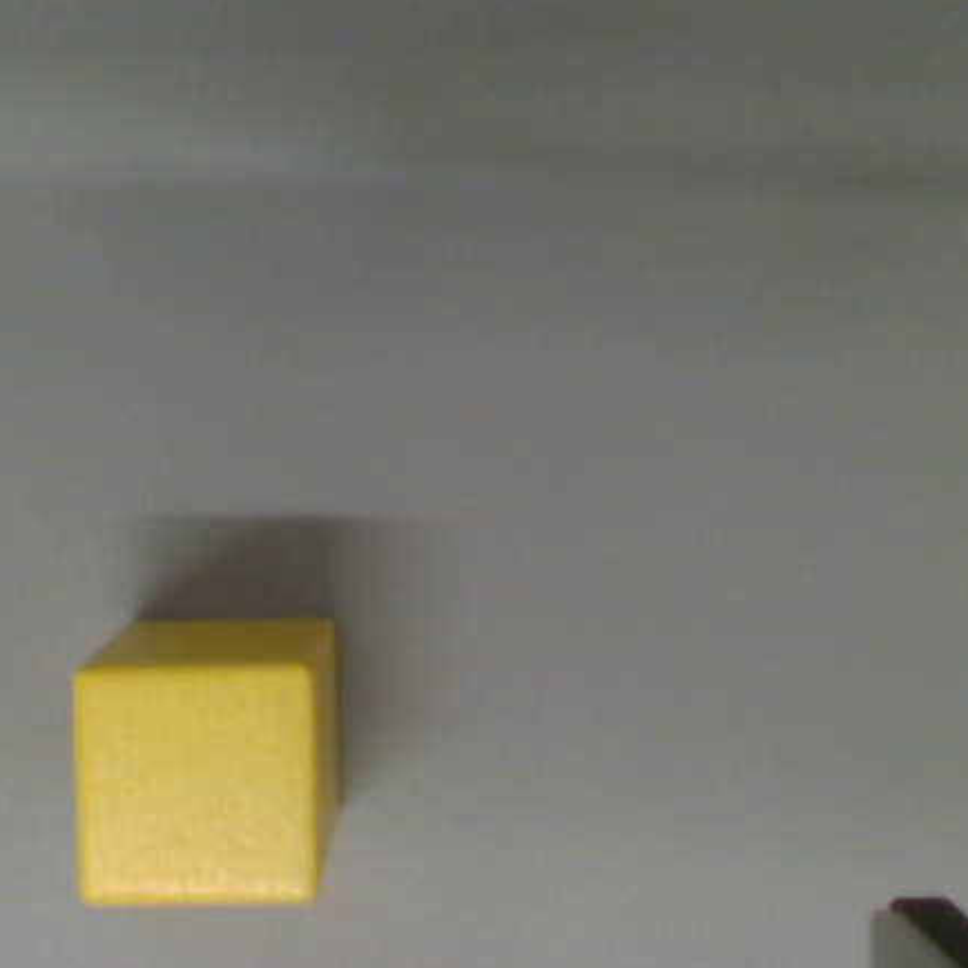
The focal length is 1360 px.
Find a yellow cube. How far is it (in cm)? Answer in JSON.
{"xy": [208, 763], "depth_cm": 24.4}
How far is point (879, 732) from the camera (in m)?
0.288
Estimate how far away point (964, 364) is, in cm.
28.1
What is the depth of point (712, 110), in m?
0.275
